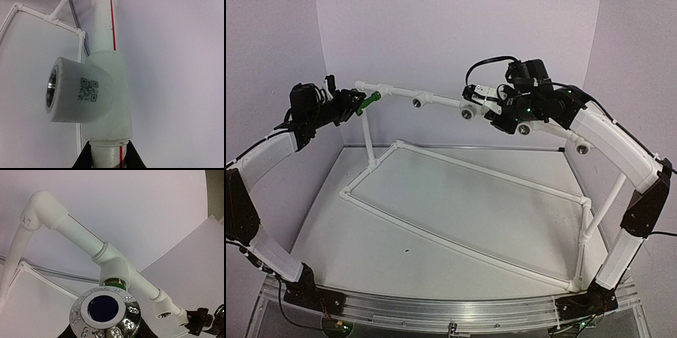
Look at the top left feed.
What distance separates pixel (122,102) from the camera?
7.8 centimeters
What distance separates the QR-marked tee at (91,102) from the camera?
6.5 centimeters
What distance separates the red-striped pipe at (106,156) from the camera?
6.9 centimeters
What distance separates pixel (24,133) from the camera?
30.9 centimeters
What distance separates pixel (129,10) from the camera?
44.9 centimeters
